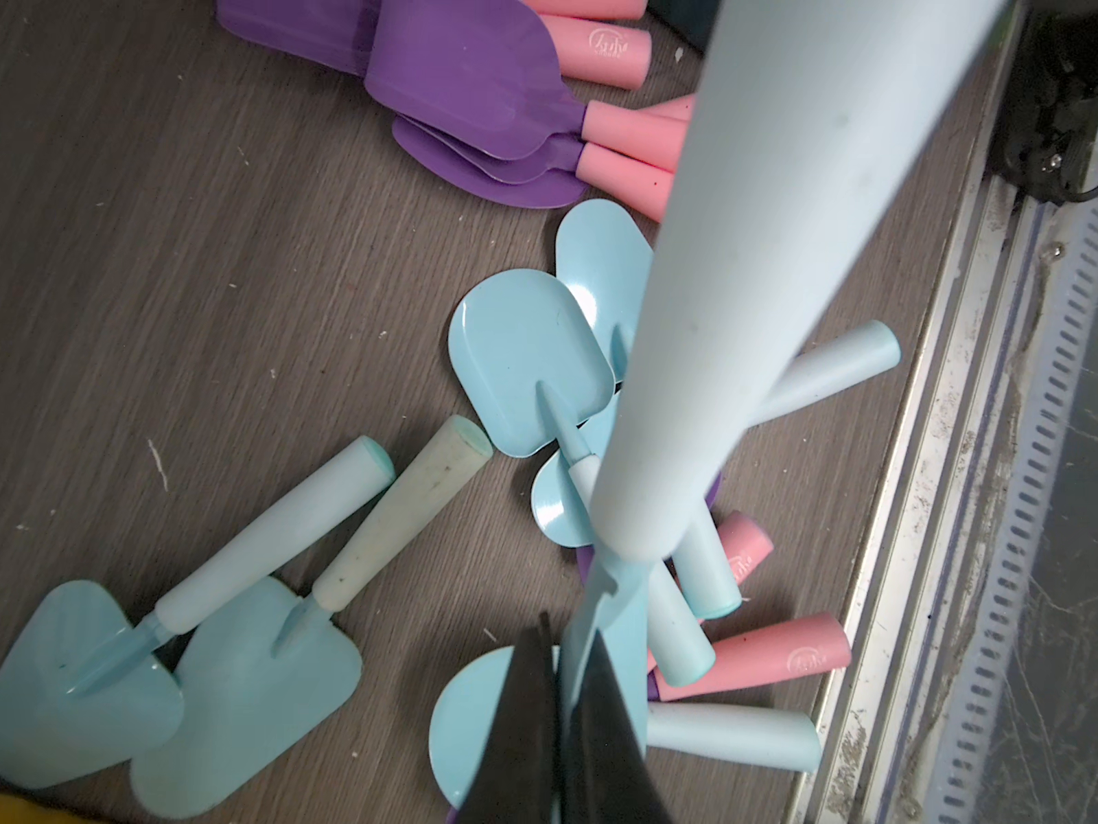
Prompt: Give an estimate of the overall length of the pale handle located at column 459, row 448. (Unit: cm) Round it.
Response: It's 10 centimetres long.

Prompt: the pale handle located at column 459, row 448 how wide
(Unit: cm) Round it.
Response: Somewhere near 2 centimetres.

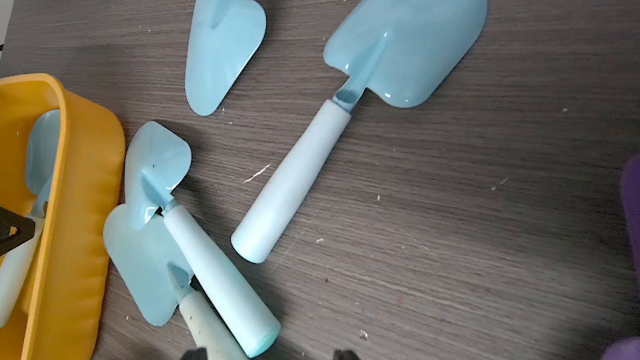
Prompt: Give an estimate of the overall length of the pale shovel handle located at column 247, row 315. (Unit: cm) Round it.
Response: It's 10 centimetres long.

